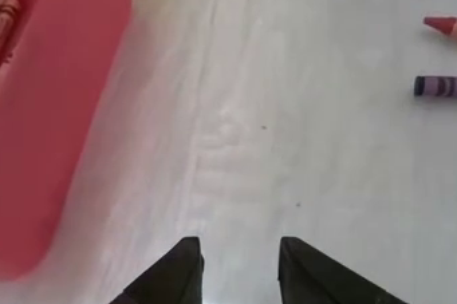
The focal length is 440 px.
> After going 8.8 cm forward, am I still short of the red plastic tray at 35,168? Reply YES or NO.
NO.
